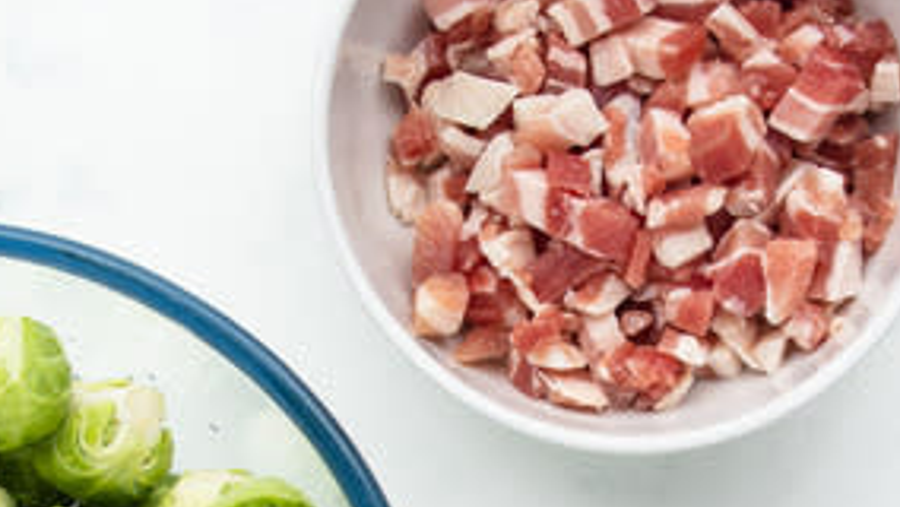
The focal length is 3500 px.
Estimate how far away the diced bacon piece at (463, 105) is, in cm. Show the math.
Edges: (425, 89), (507, 109)
Actual size ≈ 2.1 cm
Size in the image = √((507 - 425)² + (109 - 89)²) = 84 px
Distance from the camera = focal length · actual size / size in the image = 3500 · 2.1 / 84 = 87.5 cm
